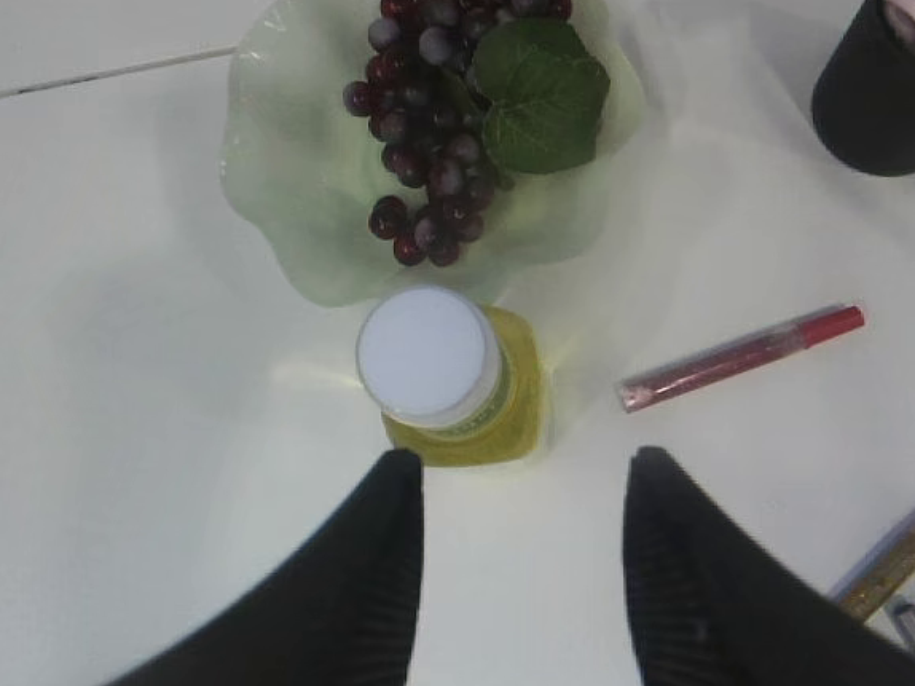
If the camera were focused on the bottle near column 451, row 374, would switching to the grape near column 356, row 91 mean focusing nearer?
no
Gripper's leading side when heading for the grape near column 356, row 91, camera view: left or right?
left
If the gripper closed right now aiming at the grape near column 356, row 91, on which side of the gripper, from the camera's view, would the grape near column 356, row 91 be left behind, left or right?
left
